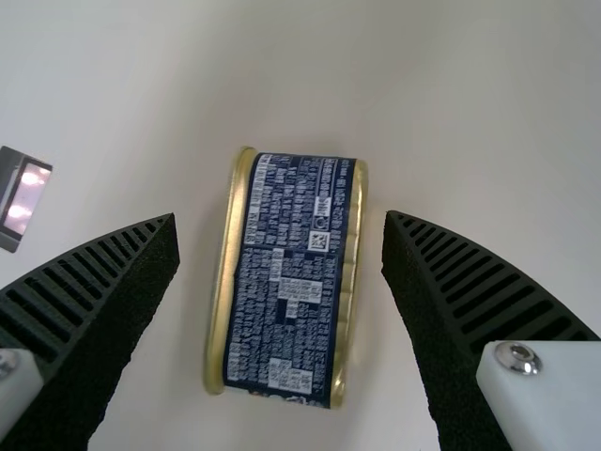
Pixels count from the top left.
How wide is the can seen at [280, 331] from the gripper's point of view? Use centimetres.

5.5

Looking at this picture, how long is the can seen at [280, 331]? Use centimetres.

9.3

